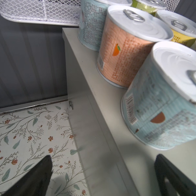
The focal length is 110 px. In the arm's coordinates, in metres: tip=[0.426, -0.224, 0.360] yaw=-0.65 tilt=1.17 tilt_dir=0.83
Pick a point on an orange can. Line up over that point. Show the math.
Orange can: at (126, 50)
Where the gripper would land: (80, 188)
Error right in the picture ≈ 0.014 m
Error up in the picture ≈ 0.082 m
Picture right, in the arm's axes = (cos(yaw), sin(yaw)) = (cos(-0.65), sin(-0.65)) = (0.796, -0.605)
Picture up, in the arm's axes = (-sin(yaw), cos(yaw)) = (0.605, 0.796)
Move = error right × picture right + error up × picture up = 0.014 × (0.796, -0.605) + 0.082 × (0.605, 0.796) = (0.061, 0.057) m
Goal = tip + move = (0.426, -0.224) + (0.061, 0.057) = (0.487, -0.167) m
Distance to move = √(0.061² + 0.057²) = 0.083 m
Lined up before moving (within 0.02 m)? 0.083 ≥ 0.02, so no
